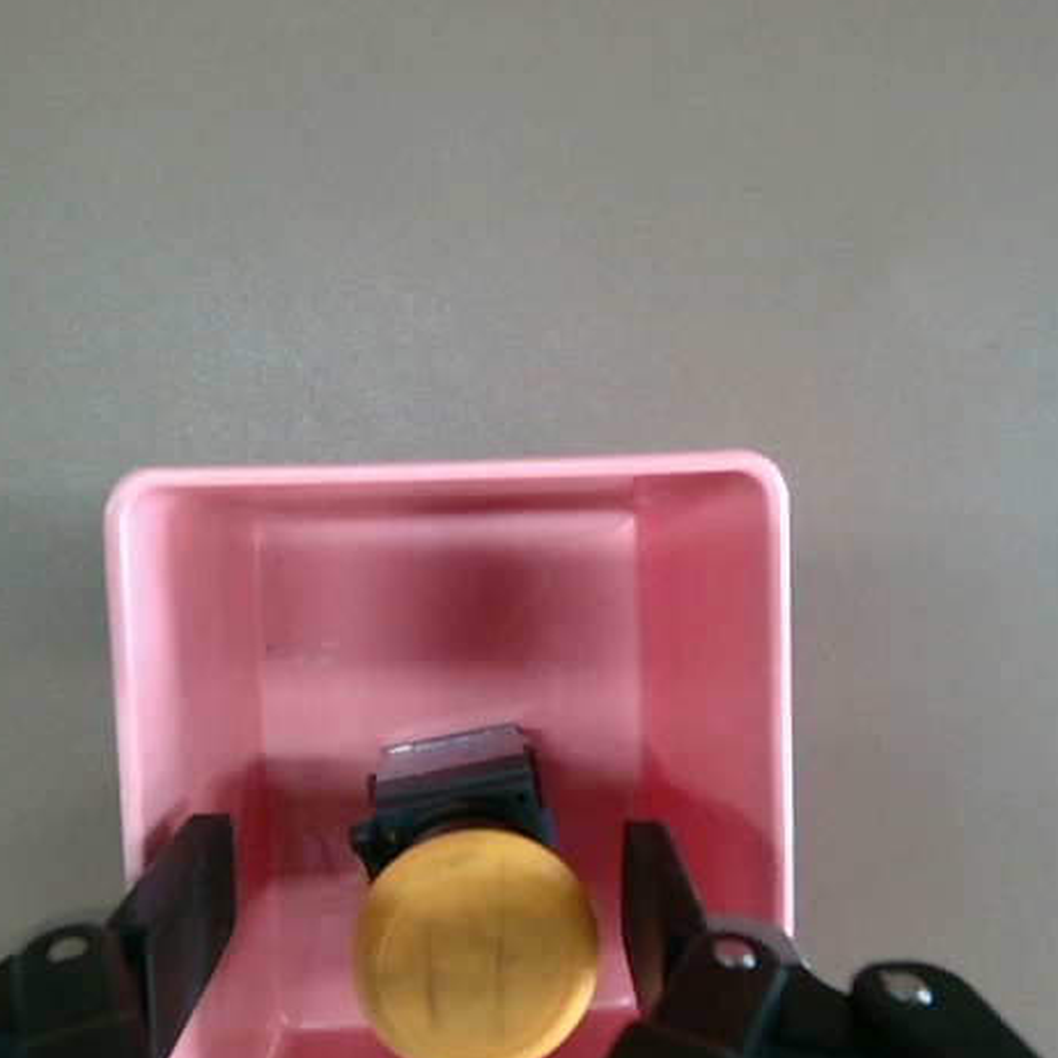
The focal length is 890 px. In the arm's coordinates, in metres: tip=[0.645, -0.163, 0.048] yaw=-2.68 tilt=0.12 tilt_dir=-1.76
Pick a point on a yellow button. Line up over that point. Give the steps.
Yellow button: at (476, 946)
Spot straight below the gripper: (433, 859)
Gap right in the image ≈ 0.006 m
Gap up in the image ≈ -0.002 m
Image right, in the arm's axes = (cos(yaw), sin(yaw)) = (cos(-2.68), sin(-2.68)) = (-0.895, -0.445)
Image up, in the arm's axes = (-sin(yaw), cos(yaw)) = (0.445, -0.895)
Move = gap right × image right + gap up × image up = 0.006 × (-0.895, -0.445) + (-0.002) × (0.445, -0.895) = (-0.006, -0.001) m
Goal = tip + move = (0.645, -0.163) + (-0.006, -0.001) = (0.639, -0.164) m
Distance to move = √((-0.006)² + (-0.001)²) = 0.006 m
Already lined up (within 0.02 m)? 0.006 < 0.02, so yes
